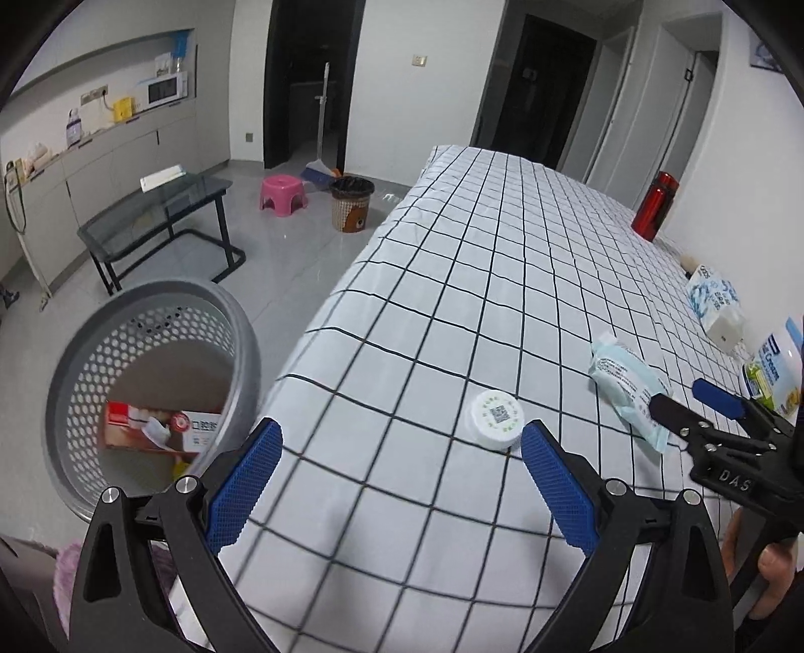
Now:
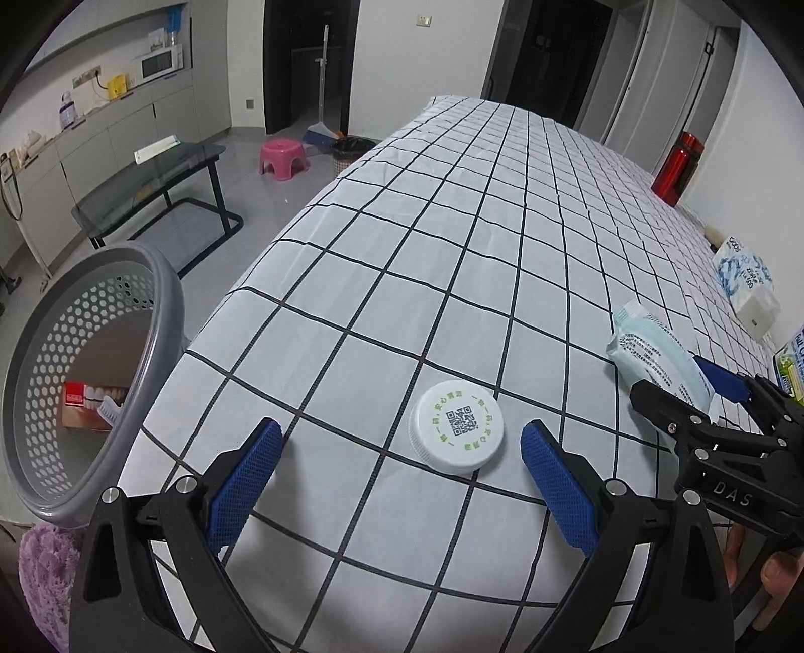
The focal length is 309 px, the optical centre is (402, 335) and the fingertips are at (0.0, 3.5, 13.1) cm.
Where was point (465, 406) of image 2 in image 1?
[500, 405]
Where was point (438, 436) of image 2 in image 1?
[487, 423]
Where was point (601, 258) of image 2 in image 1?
[584, 300]
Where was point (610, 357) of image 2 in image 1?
[591, 375]
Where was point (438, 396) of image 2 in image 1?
[483, 400]
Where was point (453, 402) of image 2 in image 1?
[493, 403]
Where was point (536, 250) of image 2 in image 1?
[535, 297]
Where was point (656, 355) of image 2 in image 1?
[624, 371]
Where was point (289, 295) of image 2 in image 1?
[369, 335]
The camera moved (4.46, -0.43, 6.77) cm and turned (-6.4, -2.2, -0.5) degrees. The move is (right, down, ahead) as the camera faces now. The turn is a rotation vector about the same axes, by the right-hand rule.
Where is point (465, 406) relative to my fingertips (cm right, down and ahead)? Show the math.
Match in image 1: (500, 405)
Lens distortion: too large to triangulate
Depth by eye ≈ 12.2 cm
Right of the camera = (x − centre x) × depth / focal length = (465 − 402) × 12.2 / 309 = 2.5 cm
Down from the camera = (y − centre y) × depth / focal length = (406 − 335) × 12.2 / 309 = 2.8 cm
From the fingertips = (right, down, depth) − fingertips = (2.5, 2.8, 12.2) − (0.0, 3.5, 13.1) = (2.5, -0.7, -0.9) cm
Is that point where the fingertips would close? maybe
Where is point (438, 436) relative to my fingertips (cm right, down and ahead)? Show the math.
Match in image 1: (487, 423)
Lens distortion: too large to triangulate
Depth by eye ≈ 11.4 cm
Right of the camera ≈ 1.4 cm
Down from the camera ≈ 3.9 cm
From the fingertips = (right, down, depth) − fingertips = (1.4, 3.9, 11.4) − (0.0, 3.5, 13.1) = (1.4, 0.4, -1.7) cm
Is that point where the fingertips would close? yes
